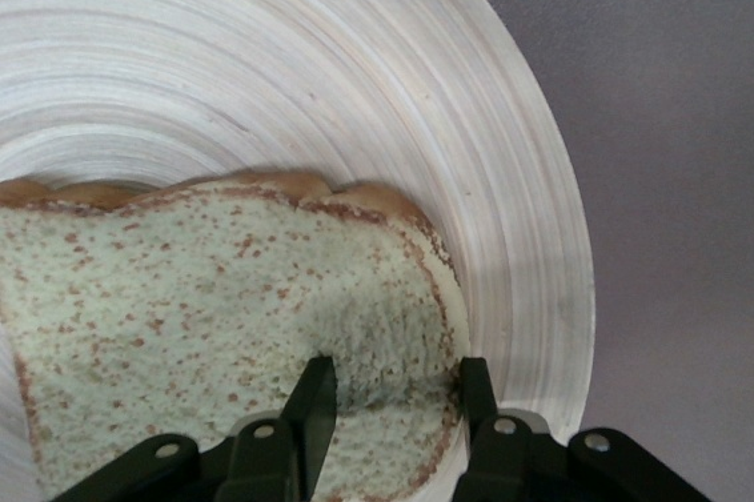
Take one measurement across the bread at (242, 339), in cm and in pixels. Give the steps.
Real size ~ 13.6 cm
Edges: (11, 339), (466, 339)
Size in pixels = 466 - 11 = 455 px
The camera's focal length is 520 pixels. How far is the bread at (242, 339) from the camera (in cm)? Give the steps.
Distance from the camera = focal length * real size / size in pixels = 520 * 13.6 / 455 = 15.5 cm
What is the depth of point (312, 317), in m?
0.152
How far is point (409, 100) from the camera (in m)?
0.141
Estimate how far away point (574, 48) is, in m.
0.169
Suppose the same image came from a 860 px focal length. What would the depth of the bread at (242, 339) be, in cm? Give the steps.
Distance from the camera = focal length * real size / size in pixels = 860 * 13.6 / 455 = 25.7 cm
